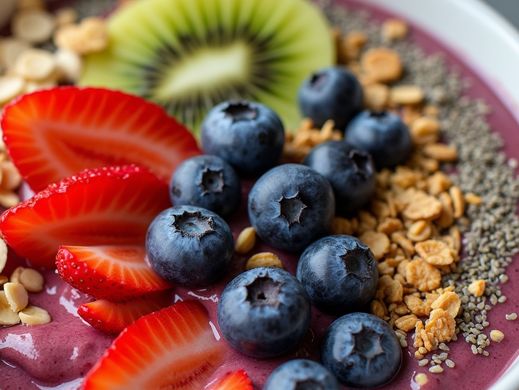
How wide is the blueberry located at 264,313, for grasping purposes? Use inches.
~0.6 inches
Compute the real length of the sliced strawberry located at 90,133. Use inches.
~1.4 inches
